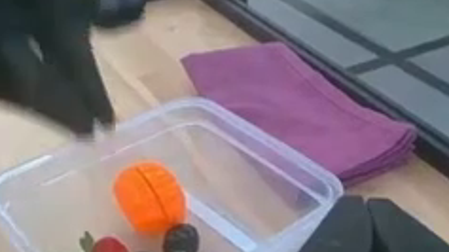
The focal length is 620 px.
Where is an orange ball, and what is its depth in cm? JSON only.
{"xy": [152, 194], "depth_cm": 41.0}
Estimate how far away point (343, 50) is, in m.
2.615
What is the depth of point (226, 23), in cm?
74.4
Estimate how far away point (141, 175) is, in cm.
41.9
